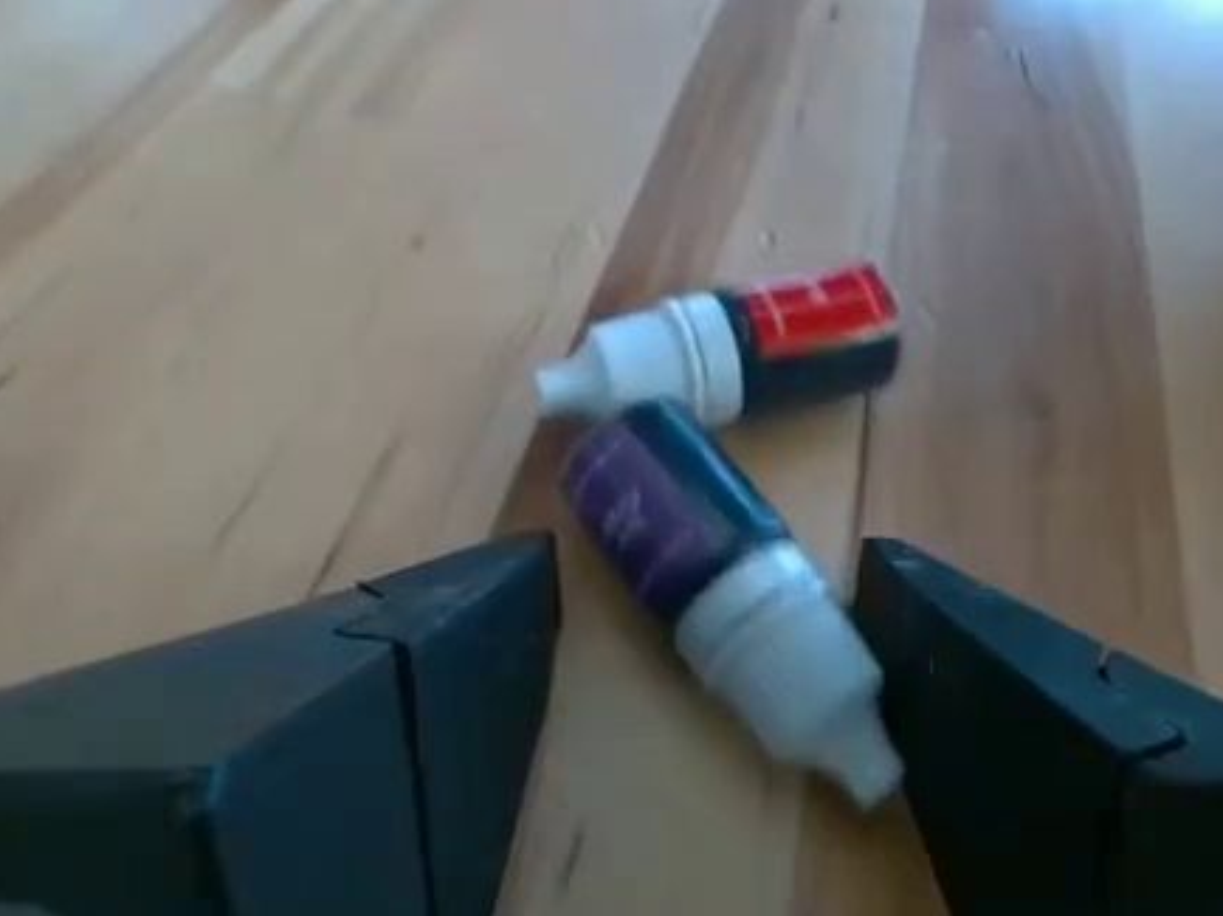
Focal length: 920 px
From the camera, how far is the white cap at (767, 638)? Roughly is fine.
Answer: Roughly 9 centimetres from the viewpoint.
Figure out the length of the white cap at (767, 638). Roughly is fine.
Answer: Around 3 centimetres long.
